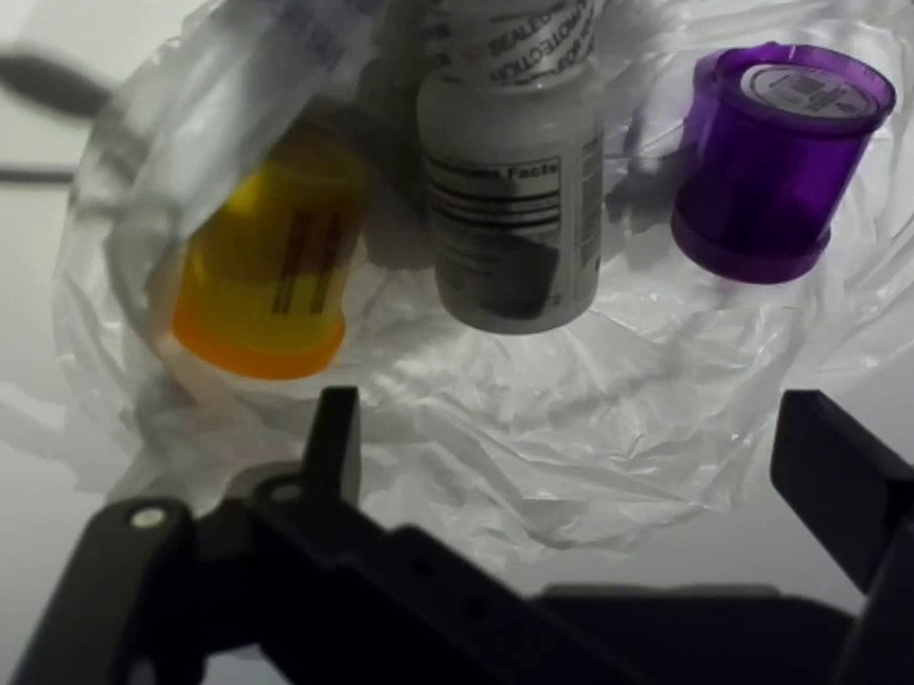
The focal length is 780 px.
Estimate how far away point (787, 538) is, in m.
0.45
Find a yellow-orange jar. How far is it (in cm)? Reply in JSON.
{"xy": [272, 272], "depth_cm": 19.6}
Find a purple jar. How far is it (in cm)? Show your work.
Pixel: (770, 172)
Edge pixels: (755, 284), (803, 45)
Apparent size = √((803 − 755)² + (284 − 45)²) = 244 px
True size ≈ 6.5 cm
Distance from the camera = focal length × true size / apparent size = 780 × 6.5 / 244 = 20.8 cm
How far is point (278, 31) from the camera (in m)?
0.15
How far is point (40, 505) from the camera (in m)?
0.31
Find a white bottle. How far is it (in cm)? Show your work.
Pixel: (511, 199)
Edge pixels: (422, 156), (604, 156)
Apparent size = 604 − 422 = 182 px
True size ≈ 4.4 cm
Distance from the camera = focal length × true size / apparent size = 780 × 4.4 / 182 = 18.9 cm
